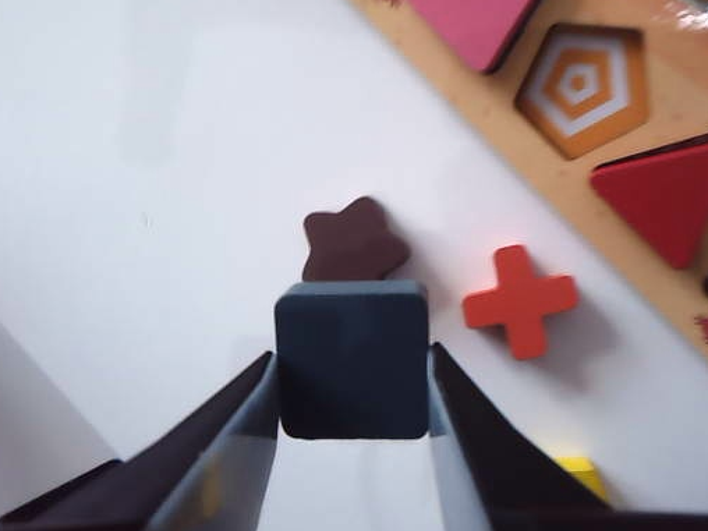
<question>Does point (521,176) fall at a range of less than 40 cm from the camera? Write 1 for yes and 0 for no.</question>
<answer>1</answer>
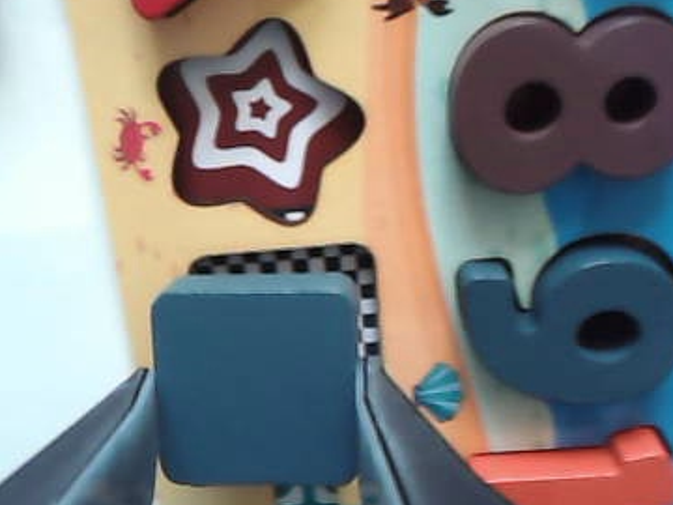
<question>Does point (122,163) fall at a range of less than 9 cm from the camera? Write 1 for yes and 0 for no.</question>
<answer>0</answer>
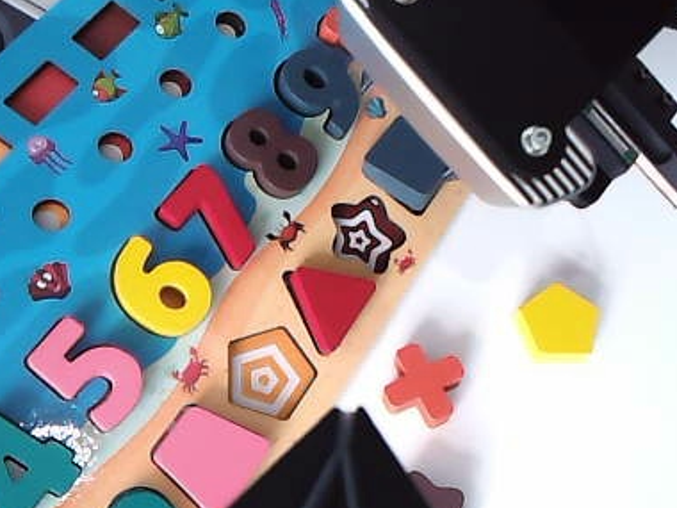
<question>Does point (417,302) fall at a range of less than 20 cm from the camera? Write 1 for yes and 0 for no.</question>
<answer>0</answer>
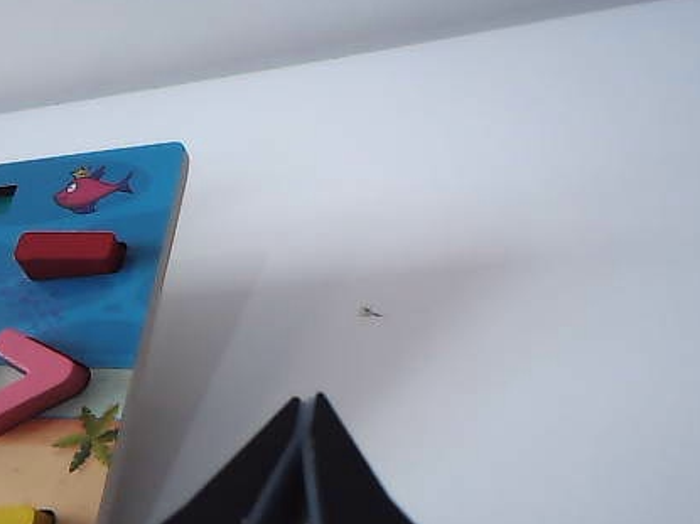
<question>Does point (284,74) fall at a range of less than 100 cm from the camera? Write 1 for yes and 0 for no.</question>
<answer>1</answer>
